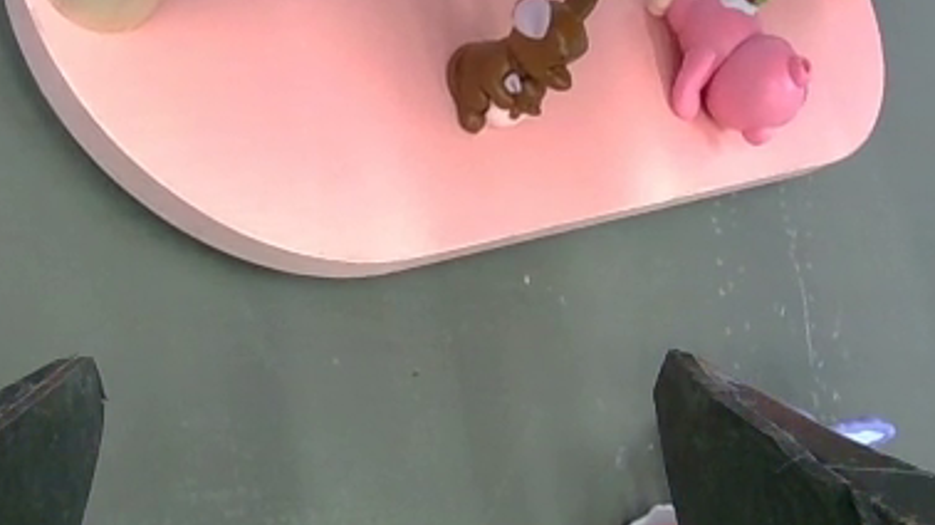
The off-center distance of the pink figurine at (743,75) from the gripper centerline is 5.1in right.
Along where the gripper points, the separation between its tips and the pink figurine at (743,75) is 7.3in.
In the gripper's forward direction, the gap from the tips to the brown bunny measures 5.5in.
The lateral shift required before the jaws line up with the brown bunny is 1.5in right.
